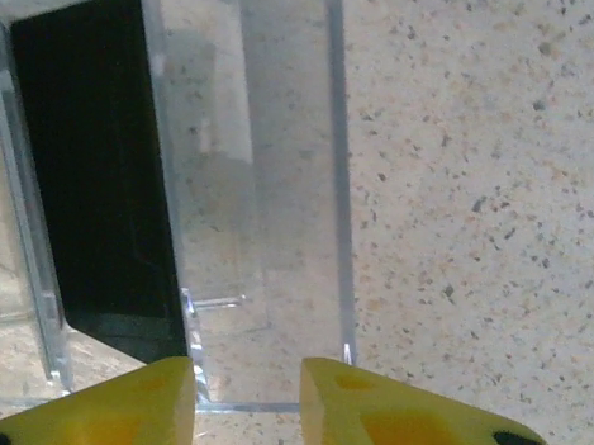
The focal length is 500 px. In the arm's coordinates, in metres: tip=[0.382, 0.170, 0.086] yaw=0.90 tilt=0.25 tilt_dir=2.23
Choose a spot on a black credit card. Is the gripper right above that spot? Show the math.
Black credit card: at (81, 52)
Where the gripper would land: (232, 252)
Offset right in the picture: about -0.038 m
Offset up in the picture: about 0.063 m
Picture right, in the arm's axes = (cos(yaw), sin(yaw)) = (cos(0.90), sin(0.90)) = (0.622, 0.783)
Picture up, in the arm's axes = (-sin(yaw), cos(yaw)) = (-0.783, 0.622)
Move = offset right * picture right + offset up * picture up = -0.038 * (0.622, 0.783) + 0.063 * (-0.783, 0.622) = (-0.073, 0.009) m
Goal = tip + move = (0.382, 0.170) + (-0.073, 0.009) = (0.309, 0.179) m
Length of the move = sqrt((-0.073)^2 + 0.009^2) = 0.074 m
Lined up (within 0.02 m)? 0.074 >= 0.02, so no
